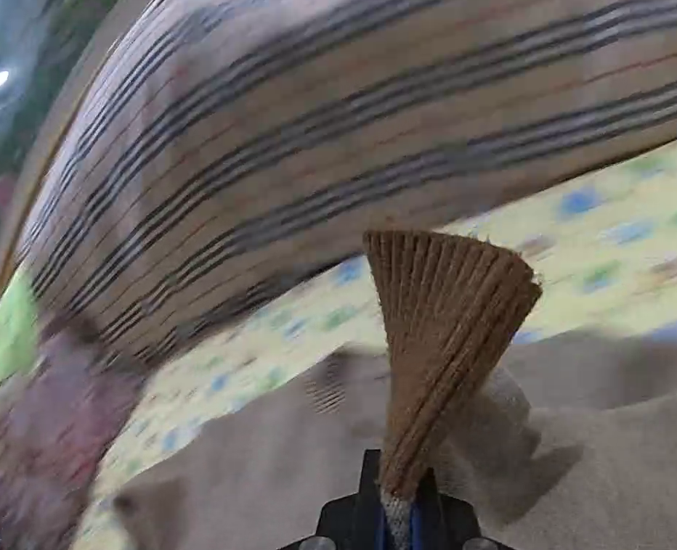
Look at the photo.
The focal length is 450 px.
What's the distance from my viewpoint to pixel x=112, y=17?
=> 57.6 cm
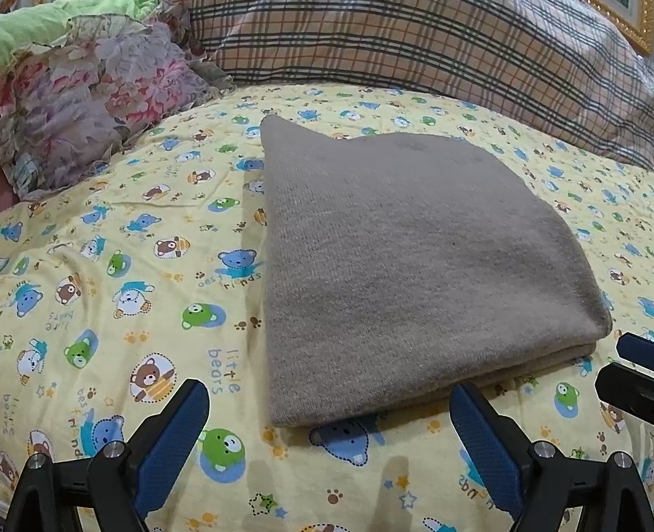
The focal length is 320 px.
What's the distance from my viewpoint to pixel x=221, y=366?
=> 15.6 cm
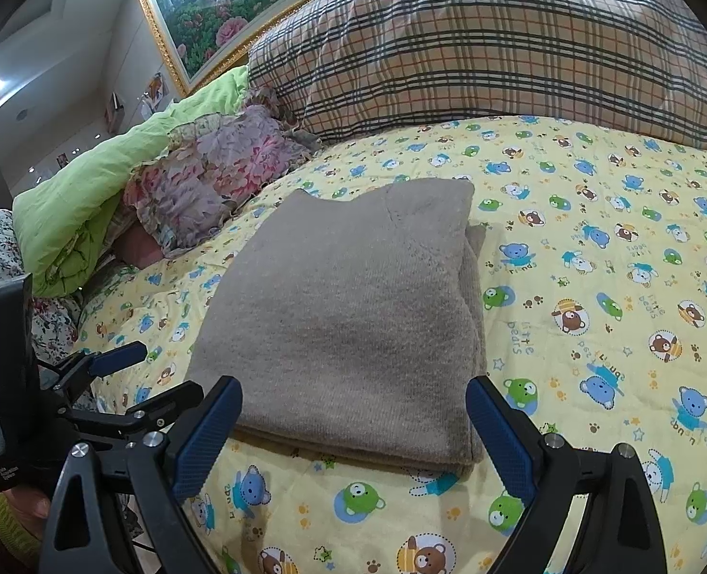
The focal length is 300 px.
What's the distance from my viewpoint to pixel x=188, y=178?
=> 49.9 cm
